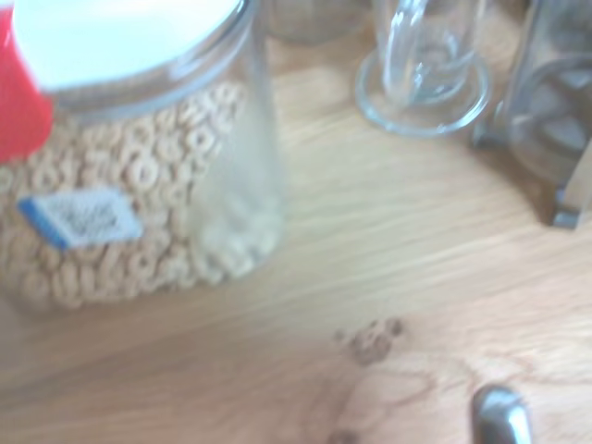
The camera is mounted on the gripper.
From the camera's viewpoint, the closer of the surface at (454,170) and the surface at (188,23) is the surface at (188,23).
